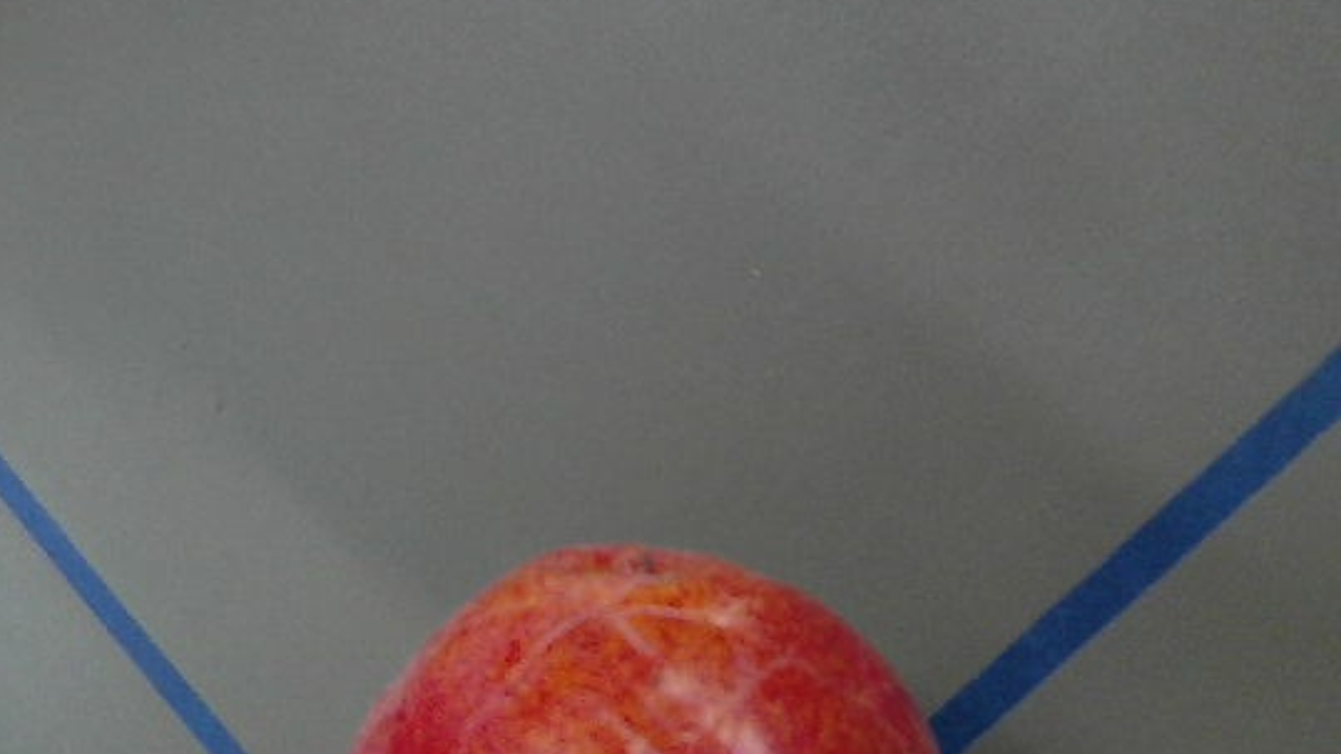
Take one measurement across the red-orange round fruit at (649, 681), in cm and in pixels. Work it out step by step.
Actual size ~ 7.4 cm
Opposite edges: (399, 681), (896, 681)
Size in the image = 896 - 399 = 497 px
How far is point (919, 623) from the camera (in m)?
0.259
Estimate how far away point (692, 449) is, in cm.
27.7
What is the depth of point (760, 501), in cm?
27.1
